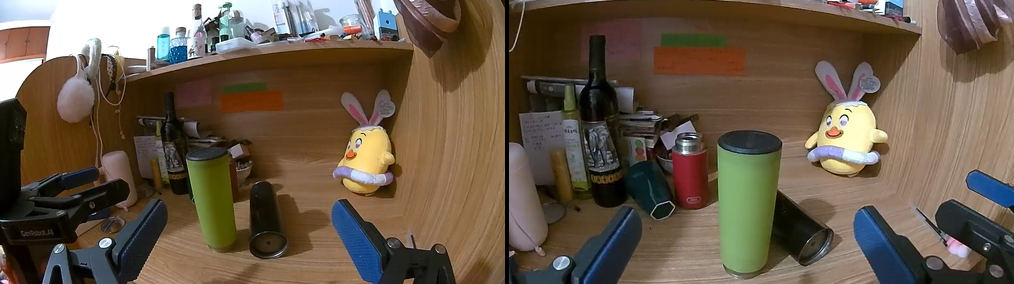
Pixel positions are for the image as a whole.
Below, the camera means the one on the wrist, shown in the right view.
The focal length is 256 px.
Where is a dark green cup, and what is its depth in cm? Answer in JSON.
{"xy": [650, 194], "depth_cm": 38.0}
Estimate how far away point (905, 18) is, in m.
0.40
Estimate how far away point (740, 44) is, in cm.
55.7
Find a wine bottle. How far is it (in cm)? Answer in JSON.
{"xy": [600, 128], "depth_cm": 35.5}
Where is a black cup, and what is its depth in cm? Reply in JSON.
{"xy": [800, 231], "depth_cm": 31.7}
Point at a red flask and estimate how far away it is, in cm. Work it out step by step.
Location: (689, 170)
Edges: (671, 172), (707, 168)
Size in pixels = √((707 - 671)² + (172 - 168)²) = 36 px
Physical size ≈ 6.0 cm
Depth = focal length · physical size / size in pixels = 256 · 6.0 / 36 = 42.7 cm
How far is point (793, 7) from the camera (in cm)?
34.5
